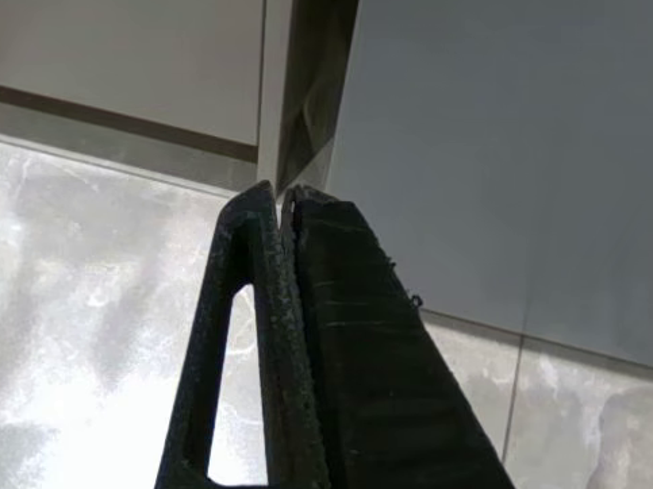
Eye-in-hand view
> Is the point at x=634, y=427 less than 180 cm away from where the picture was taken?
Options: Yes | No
Yes
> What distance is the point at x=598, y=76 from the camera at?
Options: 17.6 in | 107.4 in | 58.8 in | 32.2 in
17.6 in
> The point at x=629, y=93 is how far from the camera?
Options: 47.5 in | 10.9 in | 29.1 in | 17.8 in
17.8 in
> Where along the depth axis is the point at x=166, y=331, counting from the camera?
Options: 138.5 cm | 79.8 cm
79.8 cm
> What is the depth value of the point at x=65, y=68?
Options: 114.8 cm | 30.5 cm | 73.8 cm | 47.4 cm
73.8 cm
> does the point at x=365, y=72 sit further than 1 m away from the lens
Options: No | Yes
No
